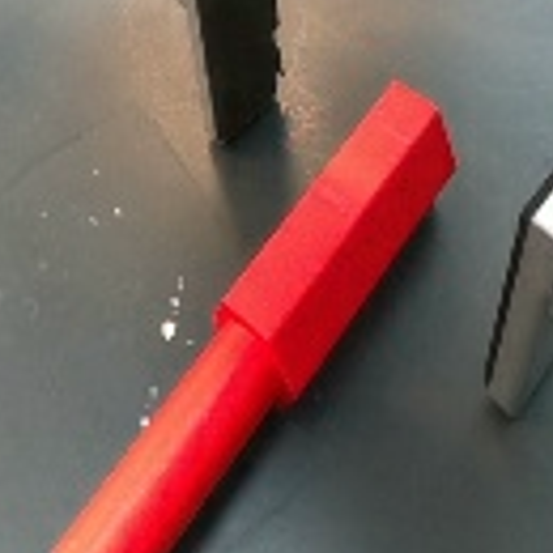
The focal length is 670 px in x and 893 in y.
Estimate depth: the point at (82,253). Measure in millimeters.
162
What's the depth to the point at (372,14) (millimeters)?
188
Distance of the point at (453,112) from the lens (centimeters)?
16.8
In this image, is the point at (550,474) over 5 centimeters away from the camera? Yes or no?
yes
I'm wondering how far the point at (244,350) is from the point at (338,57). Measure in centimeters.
8.4
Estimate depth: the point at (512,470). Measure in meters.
0.123
